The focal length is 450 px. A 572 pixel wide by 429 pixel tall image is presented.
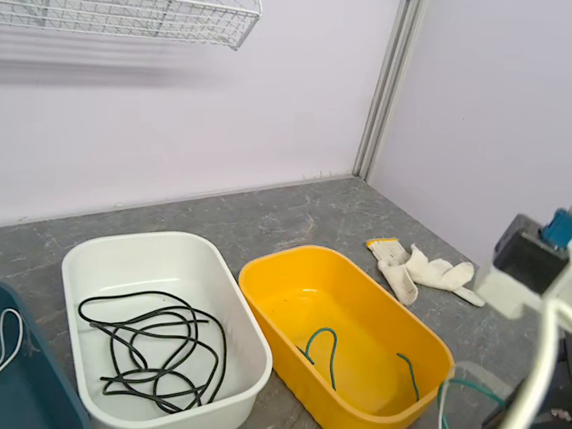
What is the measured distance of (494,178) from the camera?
79.2cm

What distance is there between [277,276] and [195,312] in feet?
0.359

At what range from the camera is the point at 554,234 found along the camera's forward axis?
233 mm

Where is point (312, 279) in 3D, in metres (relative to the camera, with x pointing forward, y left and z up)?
(0.607, -0.039, -0.084)

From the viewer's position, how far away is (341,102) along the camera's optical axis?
92.0 cm

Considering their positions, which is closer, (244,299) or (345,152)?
(244,299)

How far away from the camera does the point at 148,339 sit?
1.623 ft

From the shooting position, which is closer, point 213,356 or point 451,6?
point 213,356

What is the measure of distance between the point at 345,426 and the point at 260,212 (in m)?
0.424

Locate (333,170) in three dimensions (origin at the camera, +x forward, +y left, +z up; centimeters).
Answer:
(100.2, -11.1, 9.0)

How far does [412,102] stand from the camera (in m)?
0.919

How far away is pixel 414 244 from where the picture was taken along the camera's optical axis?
796 mm

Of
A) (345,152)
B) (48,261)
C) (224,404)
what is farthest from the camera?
(345,152)

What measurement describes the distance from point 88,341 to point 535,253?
0.427m

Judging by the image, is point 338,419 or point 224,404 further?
point 338,419

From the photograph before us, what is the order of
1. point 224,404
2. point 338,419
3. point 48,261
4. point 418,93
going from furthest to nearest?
point 418,93 > point 48,261 > point 338,419 > point 224,404

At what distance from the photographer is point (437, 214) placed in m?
0.897

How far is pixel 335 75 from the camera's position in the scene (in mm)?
878

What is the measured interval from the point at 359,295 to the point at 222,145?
372mm

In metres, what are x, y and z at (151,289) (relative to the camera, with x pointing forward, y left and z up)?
(0.556, 0.161, -0.087)

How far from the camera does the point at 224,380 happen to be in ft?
1.533

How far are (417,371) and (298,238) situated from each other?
0.297 metres

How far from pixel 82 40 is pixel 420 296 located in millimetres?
569
